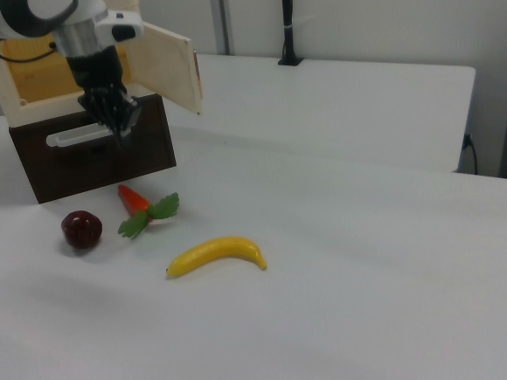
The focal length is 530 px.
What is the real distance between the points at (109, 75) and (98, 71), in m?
0.019
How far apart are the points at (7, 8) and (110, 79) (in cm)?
19.3
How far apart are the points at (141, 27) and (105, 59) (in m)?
0.072
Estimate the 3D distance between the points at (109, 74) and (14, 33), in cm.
16.2
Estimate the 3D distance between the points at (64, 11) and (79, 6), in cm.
4.8
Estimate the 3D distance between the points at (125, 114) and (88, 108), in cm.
8.8
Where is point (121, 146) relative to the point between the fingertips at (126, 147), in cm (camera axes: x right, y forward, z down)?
-0.6, -1.3, -0.1
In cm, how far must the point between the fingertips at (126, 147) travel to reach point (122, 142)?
1.9
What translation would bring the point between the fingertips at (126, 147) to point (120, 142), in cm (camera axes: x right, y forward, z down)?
-0.7, -1.7, -0.7
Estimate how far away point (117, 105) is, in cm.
82.7
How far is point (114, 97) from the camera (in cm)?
81.6
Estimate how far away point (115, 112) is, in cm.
84.1
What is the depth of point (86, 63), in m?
0.774
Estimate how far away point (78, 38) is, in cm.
74.7
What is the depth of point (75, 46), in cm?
75.4
